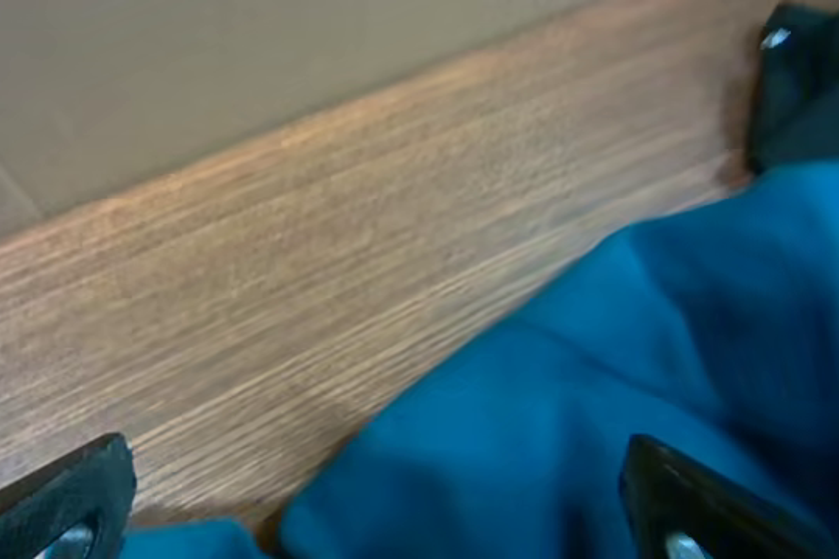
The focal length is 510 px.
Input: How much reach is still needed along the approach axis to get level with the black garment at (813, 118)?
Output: 5.9 inches.
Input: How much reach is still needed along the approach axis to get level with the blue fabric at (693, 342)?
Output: 2.7 inches.
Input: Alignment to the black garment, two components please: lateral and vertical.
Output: Right: 7.2 inches / up: 1.6 inches.
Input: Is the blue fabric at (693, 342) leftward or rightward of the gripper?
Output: Right.
